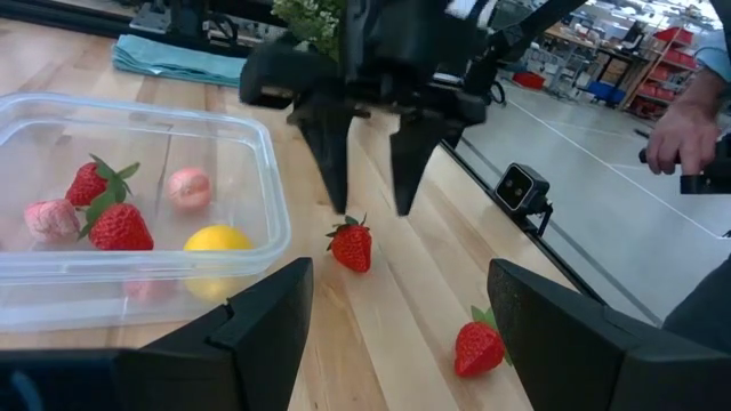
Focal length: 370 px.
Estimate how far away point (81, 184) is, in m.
0.26
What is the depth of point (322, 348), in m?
0.23
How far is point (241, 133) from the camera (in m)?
0.30
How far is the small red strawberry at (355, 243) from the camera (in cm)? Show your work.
Physical size ≈ 3.4 cm
Endpoints: (329, 243), (371, 243)
Size in the image = 371 − 329 = 42 px
Depth = focal length × physical size / size in the image = 370 × 3.4 / 42 = 30.0 cm
